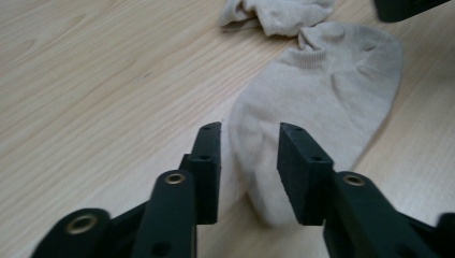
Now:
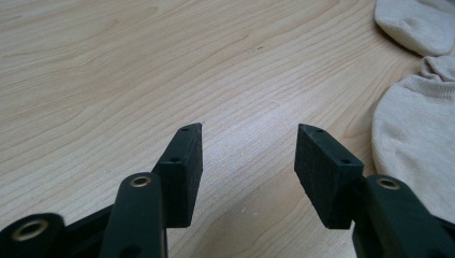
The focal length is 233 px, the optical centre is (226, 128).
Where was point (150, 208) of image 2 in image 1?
on the gripper
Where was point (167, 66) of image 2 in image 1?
[34, 116]
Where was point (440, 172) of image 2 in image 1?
hidden
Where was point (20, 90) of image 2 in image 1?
out of view
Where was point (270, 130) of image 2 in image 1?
[142, 186]
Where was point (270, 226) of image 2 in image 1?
out of view
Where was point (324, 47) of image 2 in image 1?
[223, 62]
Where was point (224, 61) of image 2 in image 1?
[102, 100]
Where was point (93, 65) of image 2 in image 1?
out of view
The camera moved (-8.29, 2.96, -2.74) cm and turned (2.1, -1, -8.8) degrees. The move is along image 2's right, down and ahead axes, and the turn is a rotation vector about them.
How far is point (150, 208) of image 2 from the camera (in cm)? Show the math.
Match in image 1: it moves with the camera, so can't triangulate
Depth ≈ 5.8 cm
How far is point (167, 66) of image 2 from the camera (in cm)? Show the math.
Match in image 1: (34, 116)
Lens distortion: small
Without the rotation = (34, 116) rotated by (-2.1, 1, 8.8) degrees = (45, 96)
Disparity in x = 45 - 167 = -122 px
Pixels from centre = 45 - 226 = -181 px
Depth = (focal length × move right - pixels from centre × move ahead) / disparity = (233 × (-8.29) - (-181) × (-2.74)) / (-122) = (-1931.57 - 495.94) / (-122) = -2427.51 / (-122) = 19.9 cm
